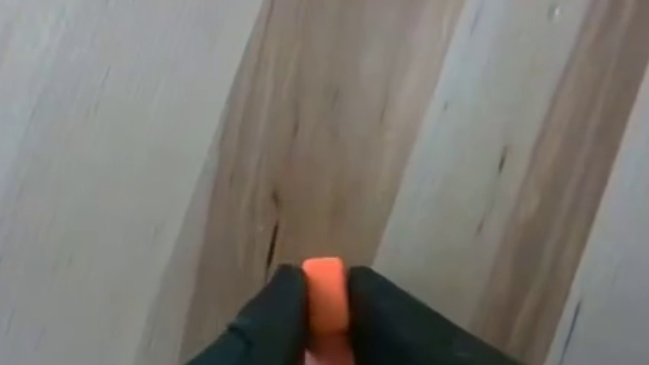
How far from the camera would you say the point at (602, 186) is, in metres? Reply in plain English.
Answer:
The z-distance from the camera to the point at (602, 186) is 0.105 metres.
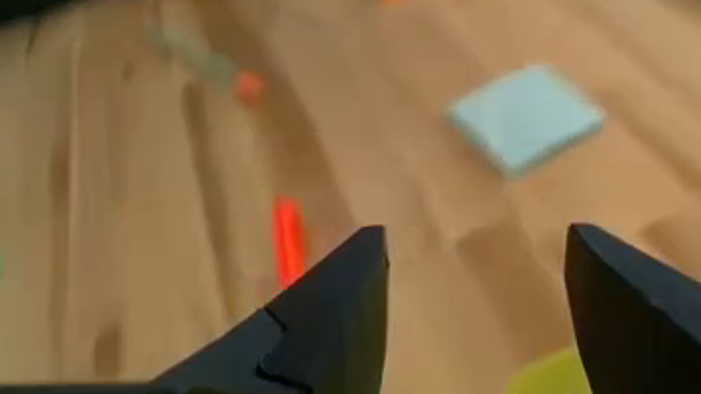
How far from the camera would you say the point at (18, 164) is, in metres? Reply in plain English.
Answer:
The z-distance from the camera to the point at (18, 164) is 0.510 metres.
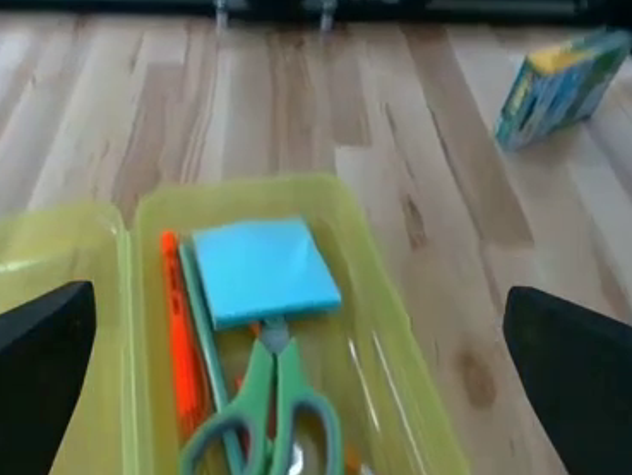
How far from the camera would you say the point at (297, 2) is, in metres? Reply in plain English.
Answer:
The z-distance from the camera to the point at (297, 2) is 0.555 metres.
